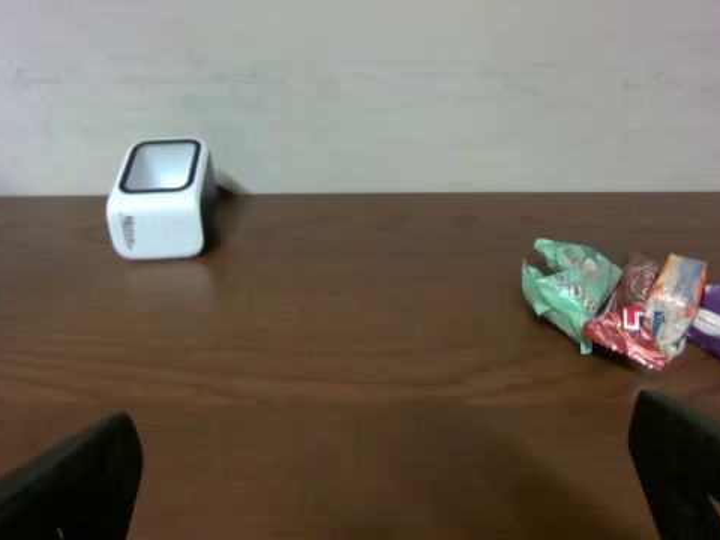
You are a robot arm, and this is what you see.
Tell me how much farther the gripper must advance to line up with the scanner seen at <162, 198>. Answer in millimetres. Around 362 millimetres forward.
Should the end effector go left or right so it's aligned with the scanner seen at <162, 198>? I'd say left.
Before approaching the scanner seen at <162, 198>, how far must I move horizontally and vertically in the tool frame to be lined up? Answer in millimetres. You'd move 196 millimetres left and 57 millimetres down.
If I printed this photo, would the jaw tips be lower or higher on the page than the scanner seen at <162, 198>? In the photo, the jaw tips appear lower than the scanner seen at <162, 198>.
